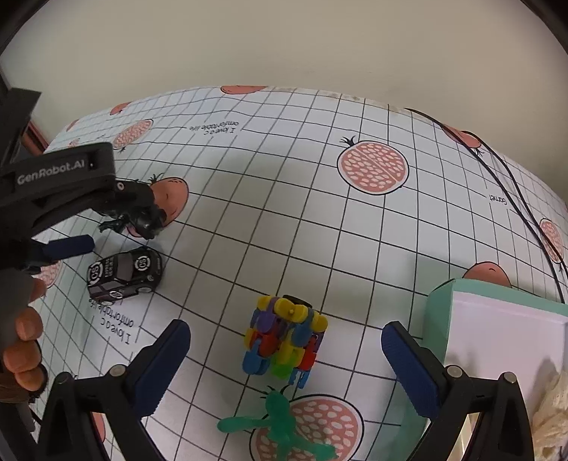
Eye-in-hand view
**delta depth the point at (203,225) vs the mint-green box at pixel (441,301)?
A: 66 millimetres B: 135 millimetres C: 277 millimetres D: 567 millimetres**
A

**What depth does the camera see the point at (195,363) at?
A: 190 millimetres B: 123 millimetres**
B

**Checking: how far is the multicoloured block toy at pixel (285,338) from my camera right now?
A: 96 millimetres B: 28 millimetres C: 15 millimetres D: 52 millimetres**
A

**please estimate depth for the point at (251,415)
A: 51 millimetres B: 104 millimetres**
B

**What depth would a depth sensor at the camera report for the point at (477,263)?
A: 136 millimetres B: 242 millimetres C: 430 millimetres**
A

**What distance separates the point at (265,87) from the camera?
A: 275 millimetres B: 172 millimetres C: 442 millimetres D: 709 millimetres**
A

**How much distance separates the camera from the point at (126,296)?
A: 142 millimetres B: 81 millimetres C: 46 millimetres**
A

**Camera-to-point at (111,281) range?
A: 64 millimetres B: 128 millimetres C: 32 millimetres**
B

